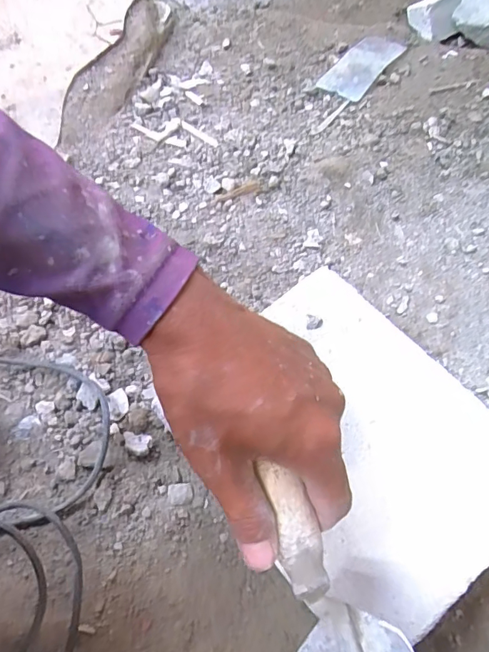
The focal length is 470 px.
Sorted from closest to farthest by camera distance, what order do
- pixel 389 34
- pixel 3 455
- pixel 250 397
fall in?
pixel 250 397 → pixel 3 455 → pixel 389 34

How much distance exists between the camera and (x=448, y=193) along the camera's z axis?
1.728ft

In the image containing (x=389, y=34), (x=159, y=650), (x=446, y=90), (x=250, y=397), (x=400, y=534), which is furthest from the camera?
(x=389, y=34)

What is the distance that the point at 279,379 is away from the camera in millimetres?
224

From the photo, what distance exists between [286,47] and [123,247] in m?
0.587

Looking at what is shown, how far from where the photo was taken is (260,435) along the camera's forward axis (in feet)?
0.708

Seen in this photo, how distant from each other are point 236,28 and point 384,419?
612 mm

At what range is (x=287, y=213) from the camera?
53.7 centimetres

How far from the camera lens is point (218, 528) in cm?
40.6

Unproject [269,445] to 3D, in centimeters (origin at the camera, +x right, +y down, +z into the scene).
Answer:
(1.2, 5.6, 21.8)

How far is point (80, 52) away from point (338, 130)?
35.3cm

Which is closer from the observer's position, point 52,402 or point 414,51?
point 52,402

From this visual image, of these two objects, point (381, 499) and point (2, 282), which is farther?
point (381, 499)

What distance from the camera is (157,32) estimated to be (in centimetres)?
65.0

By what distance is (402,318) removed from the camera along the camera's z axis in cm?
47.3

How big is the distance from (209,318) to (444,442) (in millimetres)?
232

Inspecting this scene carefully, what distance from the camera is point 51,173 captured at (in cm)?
21.1

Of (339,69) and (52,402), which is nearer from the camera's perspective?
(52,402)

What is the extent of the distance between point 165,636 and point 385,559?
0.189 metres

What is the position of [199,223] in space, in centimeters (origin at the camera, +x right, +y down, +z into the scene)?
(-5.1, -11.8, 53.7)

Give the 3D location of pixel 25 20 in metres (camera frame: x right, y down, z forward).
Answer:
(-0.297, -0.414, 0.632)

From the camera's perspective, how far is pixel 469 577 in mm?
311

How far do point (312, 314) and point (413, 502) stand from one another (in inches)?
6.44
